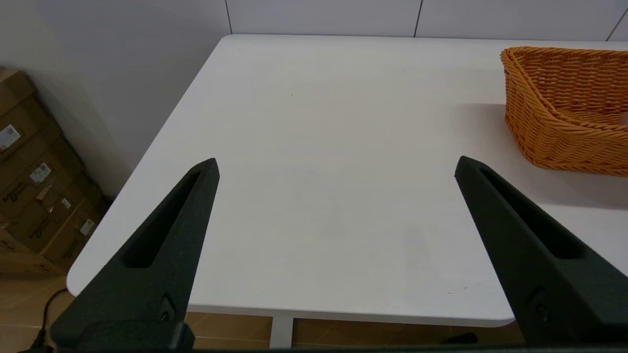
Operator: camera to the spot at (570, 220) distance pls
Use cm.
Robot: Estimated at 33.8 cm.
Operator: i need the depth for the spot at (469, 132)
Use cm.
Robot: The camera is 44.1 cm from the spot at (469, 132).
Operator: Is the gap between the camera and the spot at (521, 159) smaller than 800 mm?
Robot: yes
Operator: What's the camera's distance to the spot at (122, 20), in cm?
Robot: Roughly 63.5 cm from the viewpoint.
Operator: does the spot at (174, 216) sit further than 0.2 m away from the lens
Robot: no
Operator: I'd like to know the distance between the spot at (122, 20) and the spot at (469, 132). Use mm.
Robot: 688 mm
